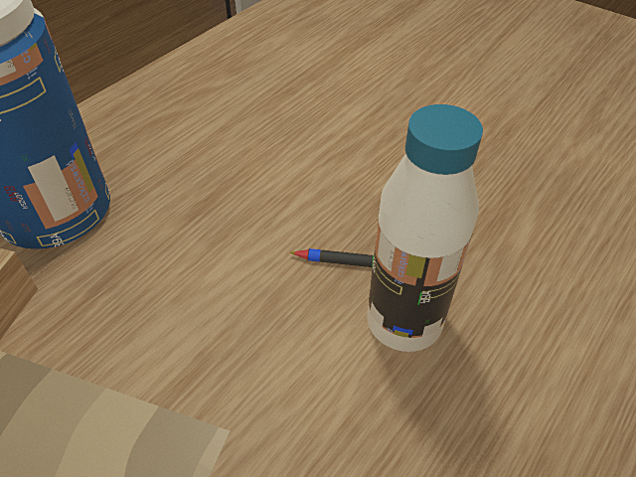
what depth is the bottle at pixel (x=424, y=228) at
Tell me briefly. -> Approximately 25.0cm.
Can you tell me whether the point at (x=49, y=71) or the point at (x=392, y=116) is closer to the camera? Tell me briefly. -> The point at (x=49, y=71) is nearer.
Tell me the distance from the viewpoint to the point at (x=401, y=240). Tell me briefly. -> Maybe 26.0cm.
How much more depth does the point at (x=503, y=44) have than the point at (x=453, y=314)? Tell me briefly. -> 20.0cm farther.
Could you tell me how far apart the point at (x=371, y=229) and the bottle at pixel (x=424, y=228) really are? Tell me briefly. -> Best guess: 13.8cm.
Could you estimate how far the point at (x=457, y=216) is from the camera? Tell me briefly. -> Roughly 24.8cm from the viewpoint.
